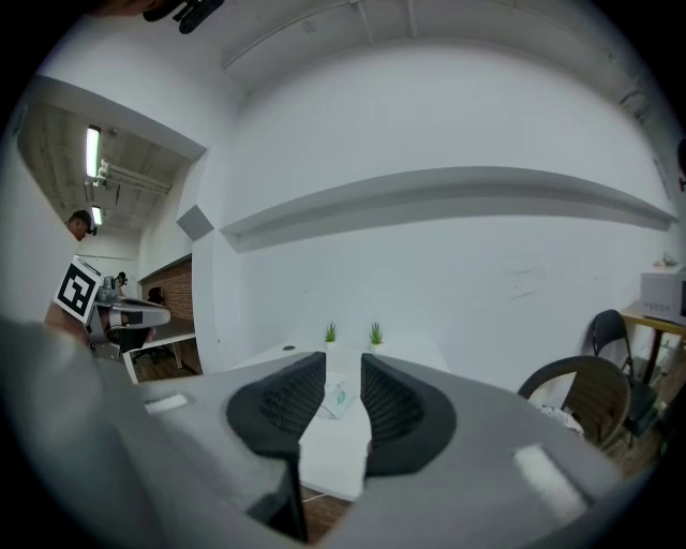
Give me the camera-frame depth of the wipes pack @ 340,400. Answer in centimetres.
34.6 cm
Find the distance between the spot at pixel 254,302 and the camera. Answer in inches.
39.3 in
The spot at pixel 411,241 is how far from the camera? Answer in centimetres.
69.5 cm
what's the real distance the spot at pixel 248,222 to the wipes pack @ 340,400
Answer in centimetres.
104.1 cm
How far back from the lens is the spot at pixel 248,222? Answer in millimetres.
909 mm
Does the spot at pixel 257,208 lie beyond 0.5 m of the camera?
Yes
